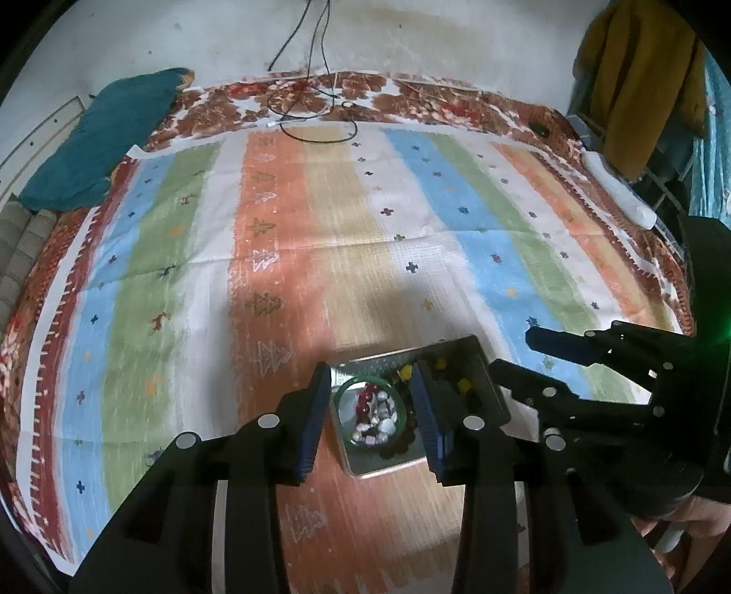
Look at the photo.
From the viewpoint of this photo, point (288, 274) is 33 cm away.
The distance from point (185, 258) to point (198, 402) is 20 cm.
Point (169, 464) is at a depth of 5 cm.
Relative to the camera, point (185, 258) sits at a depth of 32 cm.
